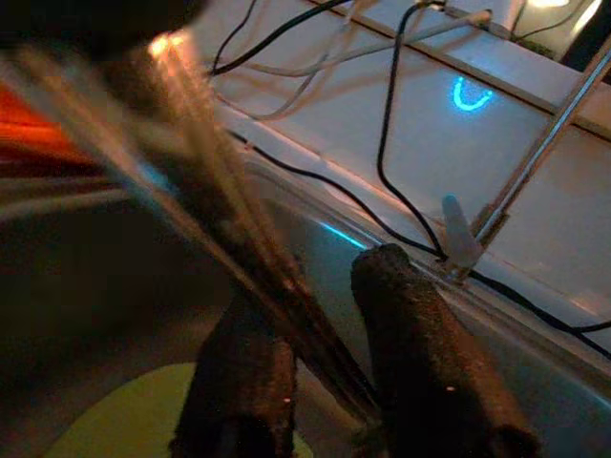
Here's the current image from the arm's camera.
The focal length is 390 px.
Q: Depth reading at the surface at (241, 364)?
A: 6.1 cm
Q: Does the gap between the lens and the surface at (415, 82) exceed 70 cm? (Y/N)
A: N
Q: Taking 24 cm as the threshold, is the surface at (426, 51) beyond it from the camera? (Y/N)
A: Y
